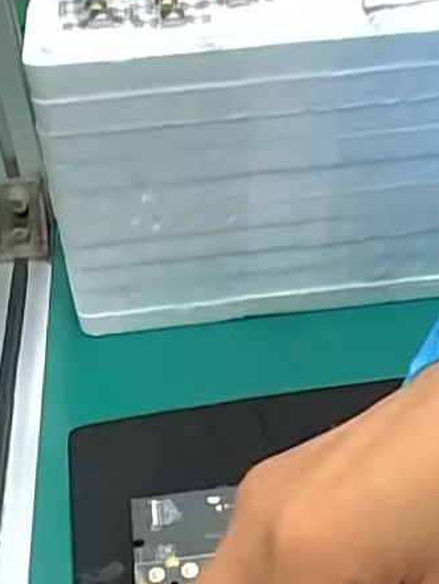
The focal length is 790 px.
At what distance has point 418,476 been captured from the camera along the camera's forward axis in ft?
0.72

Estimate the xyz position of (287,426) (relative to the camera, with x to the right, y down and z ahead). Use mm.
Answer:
(33, 65, 376)

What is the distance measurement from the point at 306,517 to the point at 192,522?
4.56 inches

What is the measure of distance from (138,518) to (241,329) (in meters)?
0.17

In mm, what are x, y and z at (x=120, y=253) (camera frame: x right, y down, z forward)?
(-52, -20, 419)

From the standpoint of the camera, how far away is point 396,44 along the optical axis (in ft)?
1.20

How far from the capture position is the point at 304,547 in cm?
20.4

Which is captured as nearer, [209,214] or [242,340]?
[209,214]

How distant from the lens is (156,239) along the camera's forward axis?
0.42m

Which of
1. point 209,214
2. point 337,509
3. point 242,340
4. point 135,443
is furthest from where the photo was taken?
point 242,340

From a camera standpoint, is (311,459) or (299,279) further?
(299,279)

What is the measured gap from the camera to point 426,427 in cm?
23.4

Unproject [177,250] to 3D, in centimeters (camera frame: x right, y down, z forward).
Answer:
(-2.2, -2.2, 42.4)

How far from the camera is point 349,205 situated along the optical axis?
1.379 feet

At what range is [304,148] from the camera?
39.3 cm

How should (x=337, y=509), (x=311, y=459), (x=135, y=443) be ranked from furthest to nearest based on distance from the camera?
1. (x=135, y=443)
2. (x=311, y=459)
3. (x=337, y=509)

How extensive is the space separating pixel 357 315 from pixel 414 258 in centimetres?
4.7

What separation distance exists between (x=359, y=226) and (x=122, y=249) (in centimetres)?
12.8

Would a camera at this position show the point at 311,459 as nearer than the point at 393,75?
Yes

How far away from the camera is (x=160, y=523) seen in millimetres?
316

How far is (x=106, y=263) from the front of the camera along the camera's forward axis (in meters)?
0.42

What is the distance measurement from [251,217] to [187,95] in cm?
7.5
